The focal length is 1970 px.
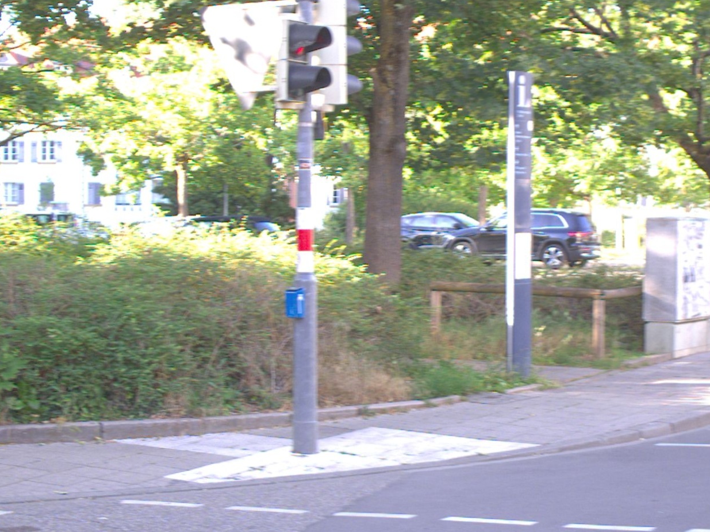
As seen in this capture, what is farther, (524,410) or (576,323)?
(576,323)

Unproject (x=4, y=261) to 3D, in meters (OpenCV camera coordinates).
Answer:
(-2.76, -0.04, 15.48)

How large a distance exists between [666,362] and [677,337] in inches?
33.9

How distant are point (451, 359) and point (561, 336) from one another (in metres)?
3.49

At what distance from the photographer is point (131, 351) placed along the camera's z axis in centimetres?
1392

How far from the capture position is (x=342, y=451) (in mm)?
13578

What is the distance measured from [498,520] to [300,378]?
15.8ft

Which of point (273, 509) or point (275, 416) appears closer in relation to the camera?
point (273, 509)

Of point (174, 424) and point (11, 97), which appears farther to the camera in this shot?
point (11, 97)

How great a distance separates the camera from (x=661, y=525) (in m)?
10.2

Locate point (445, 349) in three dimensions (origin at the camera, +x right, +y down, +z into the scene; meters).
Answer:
(0.95, 0.88, 20.81)

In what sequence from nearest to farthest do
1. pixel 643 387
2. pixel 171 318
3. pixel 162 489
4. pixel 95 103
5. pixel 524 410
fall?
pixel 162 489
pixel 171 318
pixel 524 410
pixel 643 387
pixel 95 103

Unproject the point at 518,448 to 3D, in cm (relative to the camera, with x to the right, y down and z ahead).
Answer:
(115, 128, 1390)

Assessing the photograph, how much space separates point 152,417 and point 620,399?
4.57 metres

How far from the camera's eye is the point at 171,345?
1407 cm

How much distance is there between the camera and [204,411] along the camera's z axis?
46.4 ft

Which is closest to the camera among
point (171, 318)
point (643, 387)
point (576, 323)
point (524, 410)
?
point (171, 318)

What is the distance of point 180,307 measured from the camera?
14467 mm

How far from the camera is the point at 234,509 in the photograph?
1117cm

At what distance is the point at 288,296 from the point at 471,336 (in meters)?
5.67

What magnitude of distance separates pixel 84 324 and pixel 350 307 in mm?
2994

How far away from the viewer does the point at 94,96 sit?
3998 cm

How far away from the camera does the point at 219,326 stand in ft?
47.6
